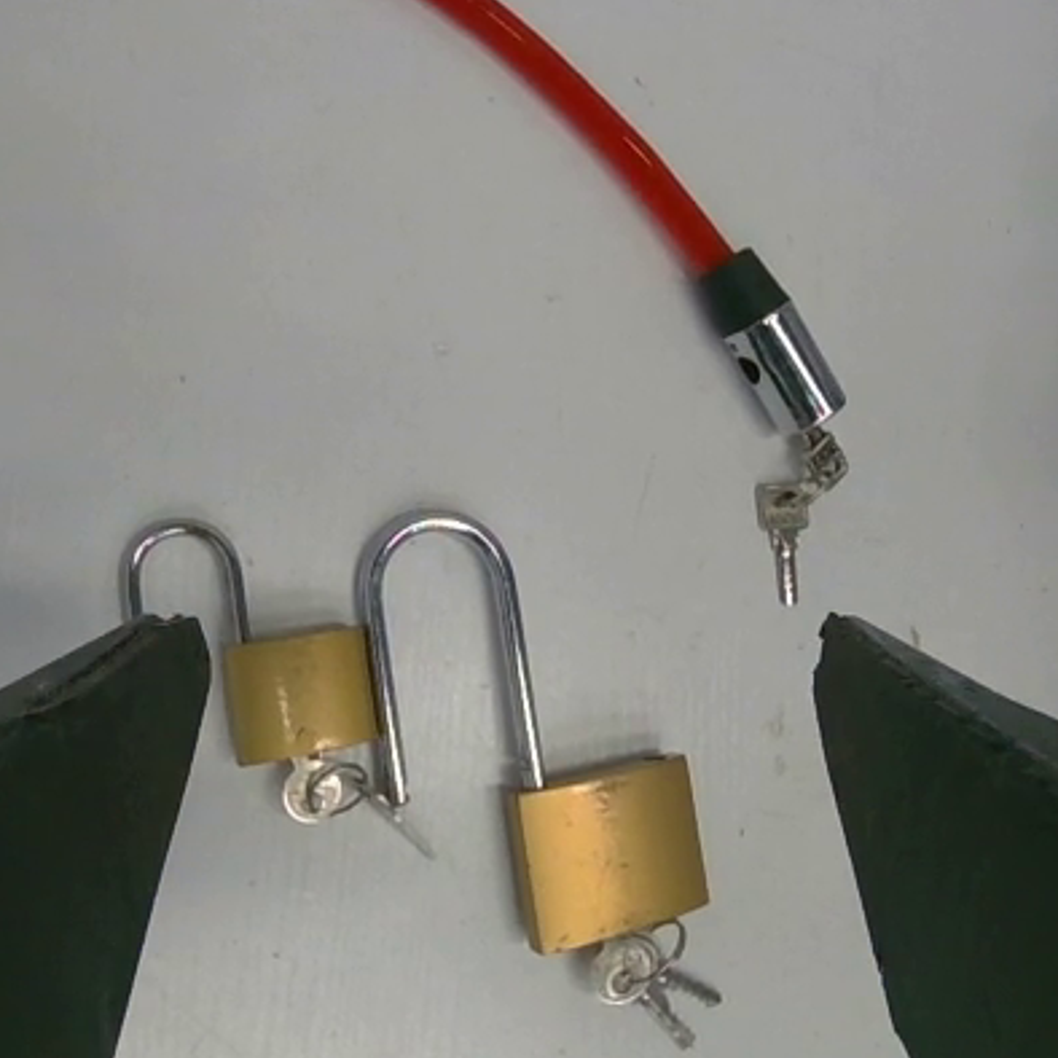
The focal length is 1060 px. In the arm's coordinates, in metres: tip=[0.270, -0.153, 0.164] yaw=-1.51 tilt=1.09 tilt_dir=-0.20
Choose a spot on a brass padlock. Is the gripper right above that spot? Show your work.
Brass padlock: at (605, 839)
Where the gripper would land: (275, 655)
Offset right in the image ≈ 0.095 m
Offset up in the image ≈ -0.050 m
Image right, in the arm's axes = (cos(yaw), sin(yaw)) = (cos(-1.51), sin(-1.51)) = (0.061, -0.998)
Image up, in the arm's axes = (-sin(yaw), cos(yaw)) = (0.998, 0.061)
Move = offset right × image right + offset up × image up = 0.095 × (0.061, -0.998) + (-0.050) × (0.998, 0.061) = (-0.044, -0.098) m
Target = tip + move = (0.270, -0.153) + (-0.044, -0.098) = (0.226, -0.251) m
Length of the move = √((-0.044)² + (-0.098)²) = 0.107 m
Lined up (within 0.02 m)? 0.107 ≥ 0.02, so no
